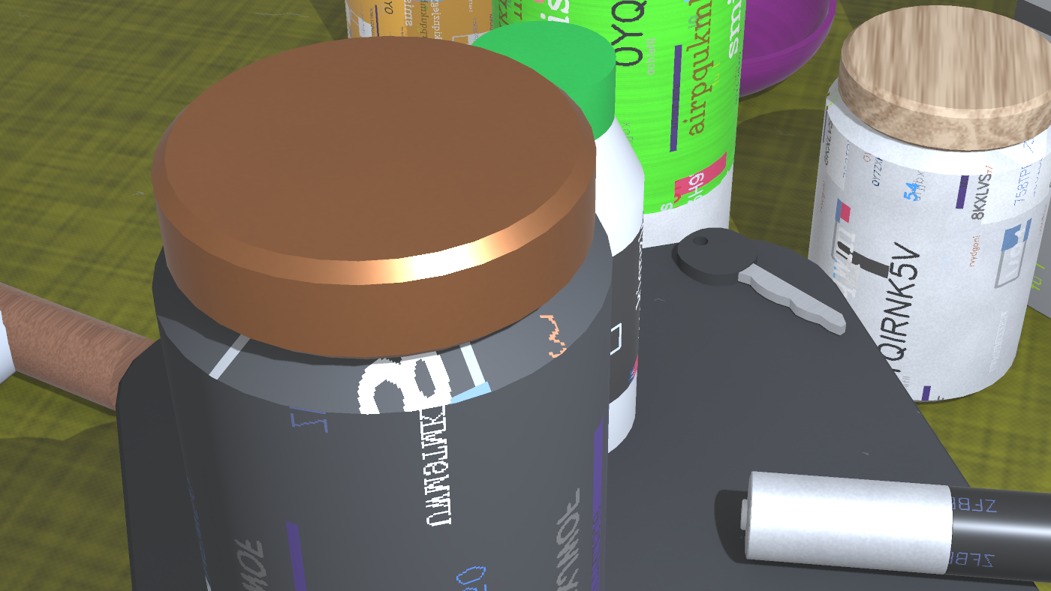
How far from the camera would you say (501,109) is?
0.223 meters

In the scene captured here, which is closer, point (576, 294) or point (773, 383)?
point (576, 294)

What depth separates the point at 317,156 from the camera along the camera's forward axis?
214mm

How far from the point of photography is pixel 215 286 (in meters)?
0.204

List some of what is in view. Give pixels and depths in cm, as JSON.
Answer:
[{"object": "jar", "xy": [937, 190], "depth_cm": 50.7}, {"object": "key", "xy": [739, 264], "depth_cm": 42.8}]

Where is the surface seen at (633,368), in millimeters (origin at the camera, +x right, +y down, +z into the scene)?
(24, 16, 374)

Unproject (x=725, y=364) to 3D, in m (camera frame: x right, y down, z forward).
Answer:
(0.048, 0.017, 0.403)

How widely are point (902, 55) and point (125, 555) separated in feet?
0.935

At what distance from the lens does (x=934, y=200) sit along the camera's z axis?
0.509 m

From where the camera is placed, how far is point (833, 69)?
0.741 meters

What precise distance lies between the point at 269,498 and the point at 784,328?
0.218 meters

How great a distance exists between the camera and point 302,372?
0.678ft

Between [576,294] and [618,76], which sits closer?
[576,294]

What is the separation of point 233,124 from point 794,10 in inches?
22.04

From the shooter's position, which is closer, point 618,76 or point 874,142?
point 874,142

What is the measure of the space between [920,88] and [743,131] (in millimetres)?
200

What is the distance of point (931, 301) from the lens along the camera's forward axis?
53.2 cm

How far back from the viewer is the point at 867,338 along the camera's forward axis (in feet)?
1.345
